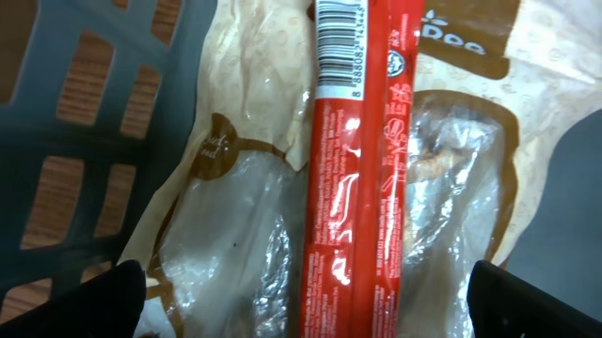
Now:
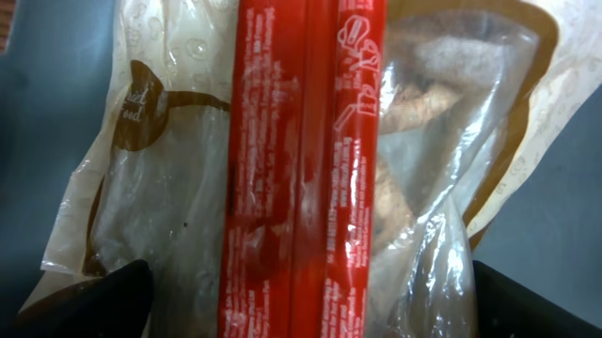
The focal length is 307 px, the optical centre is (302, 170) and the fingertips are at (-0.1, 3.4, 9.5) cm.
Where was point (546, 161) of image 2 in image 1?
[545, 208]
